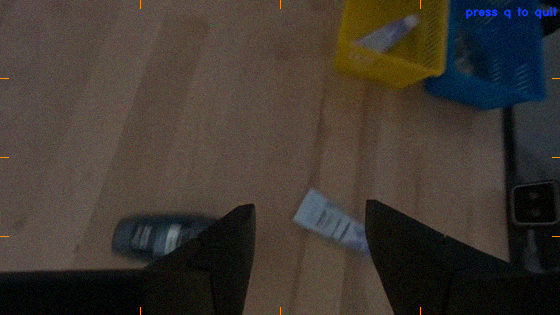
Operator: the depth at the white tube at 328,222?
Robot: 26.4 centimetres
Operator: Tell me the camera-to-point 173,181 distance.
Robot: 26.4 centimetres
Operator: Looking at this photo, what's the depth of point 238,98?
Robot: 29.8 centimetres
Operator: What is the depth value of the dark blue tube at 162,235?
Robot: 21.8 centimetres
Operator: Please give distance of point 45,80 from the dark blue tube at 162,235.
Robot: 19.7 centimetres
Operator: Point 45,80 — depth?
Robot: 26.8 centimetres
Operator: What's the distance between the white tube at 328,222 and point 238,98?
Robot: 15.6 centimetres
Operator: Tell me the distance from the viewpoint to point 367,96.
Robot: 32.6 centimetres
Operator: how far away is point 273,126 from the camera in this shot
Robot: 29.6 centimetres
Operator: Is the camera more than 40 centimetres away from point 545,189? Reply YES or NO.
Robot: NO
